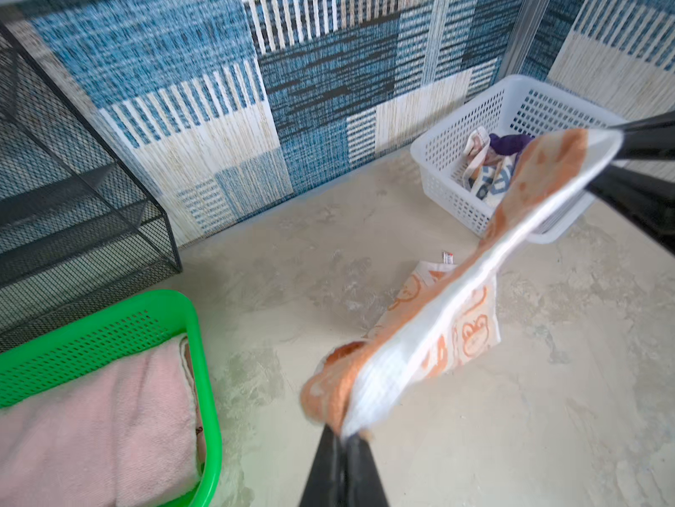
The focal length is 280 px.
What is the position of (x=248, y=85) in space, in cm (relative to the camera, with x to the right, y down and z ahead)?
(-13.5, -23.8, 42.6)

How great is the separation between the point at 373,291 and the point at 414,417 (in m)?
0.179

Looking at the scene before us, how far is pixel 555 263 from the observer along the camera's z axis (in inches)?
18.96

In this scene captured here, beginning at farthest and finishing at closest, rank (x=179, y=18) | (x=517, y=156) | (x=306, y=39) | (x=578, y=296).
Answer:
(x=517, y=156)
(x=578, y=296)
(x=306, y=39)
(x=179, y=18)

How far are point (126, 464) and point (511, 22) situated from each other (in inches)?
37.52

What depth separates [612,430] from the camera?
0.363 metres

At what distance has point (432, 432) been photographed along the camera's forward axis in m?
0.376

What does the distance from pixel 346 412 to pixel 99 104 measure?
462mm

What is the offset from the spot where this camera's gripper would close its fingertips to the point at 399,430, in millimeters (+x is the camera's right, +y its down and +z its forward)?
(80, 171, 285)

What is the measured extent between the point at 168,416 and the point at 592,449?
0.542 metres

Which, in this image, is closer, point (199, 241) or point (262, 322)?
point (262, 322)

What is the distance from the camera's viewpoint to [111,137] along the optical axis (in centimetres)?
39.2

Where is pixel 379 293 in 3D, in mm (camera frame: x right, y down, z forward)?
(70, 62, 477)

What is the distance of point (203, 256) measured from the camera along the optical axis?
0.538m

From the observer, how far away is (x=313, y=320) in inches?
18.18

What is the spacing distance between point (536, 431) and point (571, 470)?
4.7cm

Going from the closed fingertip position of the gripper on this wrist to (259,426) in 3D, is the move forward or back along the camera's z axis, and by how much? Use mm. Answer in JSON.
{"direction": "forward", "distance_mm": 299}

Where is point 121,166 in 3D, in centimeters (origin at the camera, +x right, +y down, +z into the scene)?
(-29.4, -11.1, 39.0)

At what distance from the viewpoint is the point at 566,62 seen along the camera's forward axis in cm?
55.2

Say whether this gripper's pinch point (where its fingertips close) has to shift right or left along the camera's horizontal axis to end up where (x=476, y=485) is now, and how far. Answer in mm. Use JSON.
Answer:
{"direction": "right", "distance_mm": 167}

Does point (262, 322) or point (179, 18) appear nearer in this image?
point (179, 18)

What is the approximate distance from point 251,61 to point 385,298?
39.2 cm

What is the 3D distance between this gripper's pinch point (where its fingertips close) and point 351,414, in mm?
6

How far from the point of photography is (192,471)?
34.2cm

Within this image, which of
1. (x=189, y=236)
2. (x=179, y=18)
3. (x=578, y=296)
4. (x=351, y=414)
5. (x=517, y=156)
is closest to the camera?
(x=351, y=414)

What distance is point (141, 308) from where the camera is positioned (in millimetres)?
397
